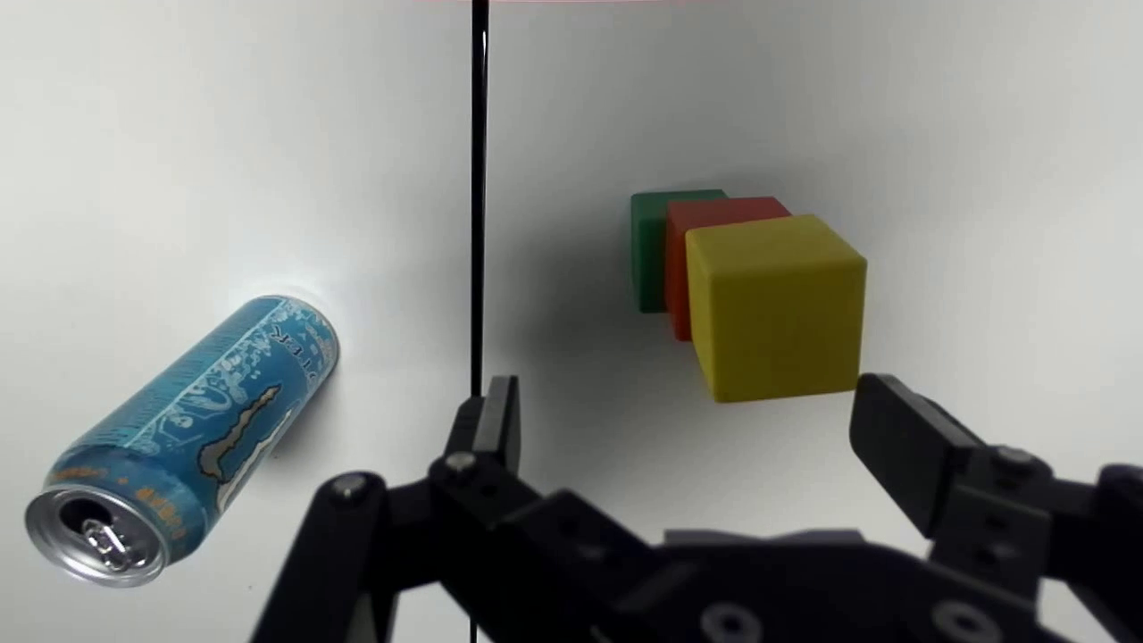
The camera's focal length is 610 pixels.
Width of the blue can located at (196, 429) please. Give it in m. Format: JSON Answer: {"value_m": 0.063}
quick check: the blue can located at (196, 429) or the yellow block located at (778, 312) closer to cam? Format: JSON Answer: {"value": "yellow block"}
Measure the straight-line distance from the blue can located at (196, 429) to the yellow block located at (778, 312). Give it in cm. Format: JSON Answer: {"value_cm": 24.2}
